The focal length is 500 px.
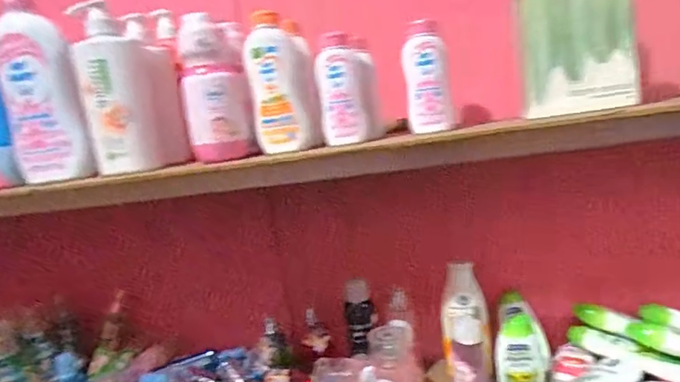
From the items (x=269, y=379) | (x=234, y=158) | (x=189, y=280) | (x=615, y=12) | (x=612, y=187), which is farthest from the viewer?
(x=189, y=280)

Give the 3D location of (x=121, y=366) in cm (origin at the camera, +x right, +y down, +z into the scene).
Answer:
(-34.0, 27.5, 79.7)

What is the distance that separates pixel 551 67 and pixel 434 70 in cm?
12.2

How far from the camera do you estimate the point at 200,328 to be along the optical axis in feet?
2.91

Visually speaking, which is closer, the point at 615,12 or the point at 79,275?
the point at 615,12

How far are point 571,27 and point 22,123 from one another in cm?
64.4

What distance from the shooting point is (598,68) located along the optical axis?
51.4cm

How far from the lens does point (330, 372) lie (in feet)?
2.08

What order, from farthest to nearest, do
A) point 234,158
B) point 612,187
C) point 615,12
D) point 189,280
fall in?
point 189,280
point 612,187
point 234,158
point 615,12

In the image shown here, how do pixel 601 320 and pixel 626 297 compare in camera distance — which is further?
pixel 626 297

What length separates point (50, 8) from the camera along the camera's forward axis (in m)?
0.65

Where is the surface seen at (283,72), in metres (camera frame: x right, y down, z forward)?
(-0.062, -0.130, 0.564)

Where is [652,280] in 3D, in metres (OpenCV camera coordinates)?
(0.500, 0.142, 0.777)

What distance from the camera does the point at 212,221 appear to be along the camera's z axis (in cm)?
88.0

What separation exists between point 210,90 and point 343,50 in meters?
0.15

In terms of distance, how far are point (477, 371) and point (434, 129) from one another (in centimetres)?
29.7

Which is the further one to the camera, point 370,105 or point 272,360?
point 272,360

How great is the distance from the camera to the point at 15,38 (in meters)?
0.63

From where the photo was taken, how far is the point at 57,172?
69.4cm

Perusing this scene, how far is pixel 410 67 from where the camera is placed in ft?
1.84

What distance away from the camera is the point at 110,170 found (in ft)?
2.05

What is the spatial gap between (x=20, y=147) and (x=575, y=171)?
31.13 inches

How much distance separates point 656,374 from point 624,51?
1.284 feet
